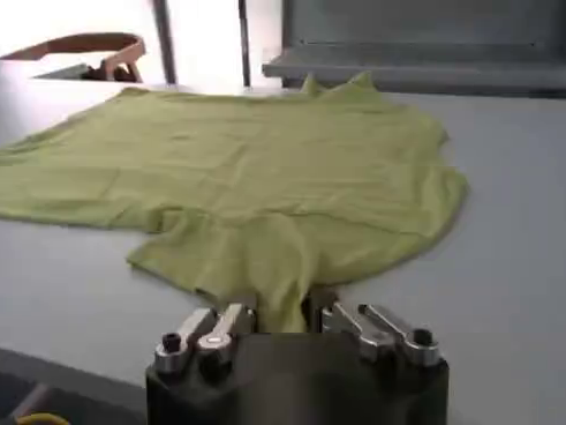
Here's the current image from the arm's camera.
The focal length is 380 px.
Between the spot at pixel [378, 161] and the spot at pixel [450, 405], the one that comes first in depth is the spot at pixel [450, 405].
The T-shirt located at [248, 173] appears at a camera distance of 38.7 centimeters.
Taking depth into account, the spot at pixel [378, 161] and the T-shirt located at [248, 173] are 13.7 centimeters apart.
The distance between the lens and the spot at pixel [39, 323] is 22.0 centimeters.
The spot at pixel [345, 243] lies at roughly 28.0 centimeters from the camera.
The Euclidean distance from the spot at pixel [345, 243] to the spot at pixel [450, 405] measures 12.9 centimeters.
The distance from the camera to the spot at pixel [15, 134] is 52.0 centimeters.
